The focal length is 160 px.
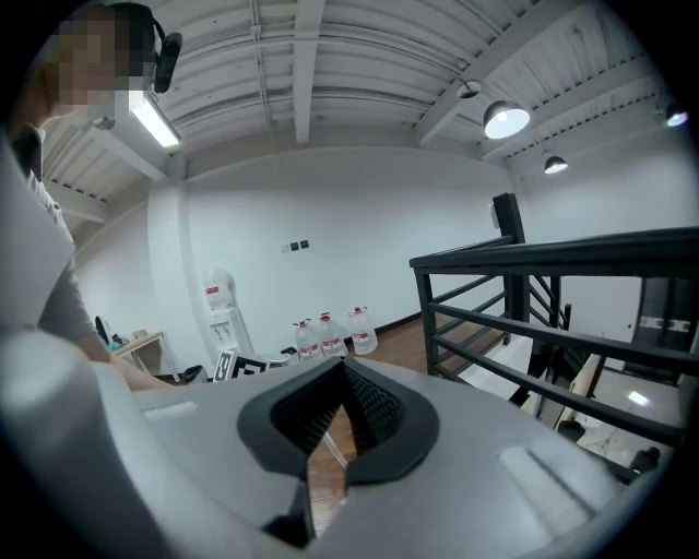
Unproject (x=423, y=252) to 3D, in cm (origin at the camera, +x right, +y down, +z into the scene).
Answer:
(115.0, -34.5, 227.4)

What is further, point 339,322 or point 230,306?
point 339,322

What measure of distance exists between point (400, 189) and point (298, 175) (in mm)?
1418

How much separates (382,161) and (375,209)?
2.589 ft

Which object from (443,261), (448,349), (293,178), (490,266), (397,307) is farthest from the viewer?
(397,307)

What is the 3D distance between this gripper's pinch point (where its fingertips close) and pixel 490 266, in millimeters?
539

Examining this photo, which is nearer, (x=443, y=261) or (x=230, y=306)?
(x=443, y=261)

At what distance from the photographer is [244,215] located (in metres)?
1.740

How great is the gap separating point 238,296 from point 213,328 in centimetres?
46.6

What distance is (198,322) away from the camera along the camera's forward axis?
1472 millimetres

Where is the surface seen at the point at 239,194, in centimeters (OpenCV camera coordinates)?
(-129.1, -100.1, 170.7)

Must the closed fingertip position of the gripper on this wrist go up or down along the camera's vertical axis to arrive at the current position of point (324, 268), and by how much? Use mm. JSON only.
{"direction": "up", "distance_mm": 152}

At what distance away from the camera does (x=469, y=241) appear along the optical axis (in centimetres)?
249.0

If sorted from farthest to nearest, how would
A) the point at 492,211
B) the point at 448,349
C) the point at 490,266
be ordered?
the point at 492,211 → the point at 448,349 → the point at 490,266

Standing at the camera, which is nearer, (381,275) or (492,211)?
(492,211)

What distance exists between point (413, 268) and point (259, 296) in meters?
1.729

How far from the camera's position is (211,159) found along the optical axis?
1532mm

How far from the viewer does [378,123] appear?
77.18 inches

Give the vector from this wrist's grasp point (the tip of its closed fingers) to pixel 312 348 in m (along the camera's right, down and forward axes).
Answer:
(-0.347, 0.752, 1.613)

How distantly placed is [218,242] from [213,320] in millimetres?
912

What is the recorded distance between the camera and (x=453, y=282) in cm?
240.4

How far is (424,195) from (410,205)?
0.350m

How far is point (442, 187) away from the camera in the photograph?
7.666 ft

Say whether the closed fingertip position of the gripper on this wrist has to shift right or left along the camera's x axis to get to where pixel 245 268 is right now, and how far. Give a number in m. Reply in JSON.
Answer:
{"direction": "left", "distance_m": 1.169}

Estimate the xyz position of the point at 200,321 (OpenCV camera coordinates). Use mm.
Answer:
(-1670, 525, 1512)

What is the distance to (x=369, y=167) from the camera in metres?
2.042

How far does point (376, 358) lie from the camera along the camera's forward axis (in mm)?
1611
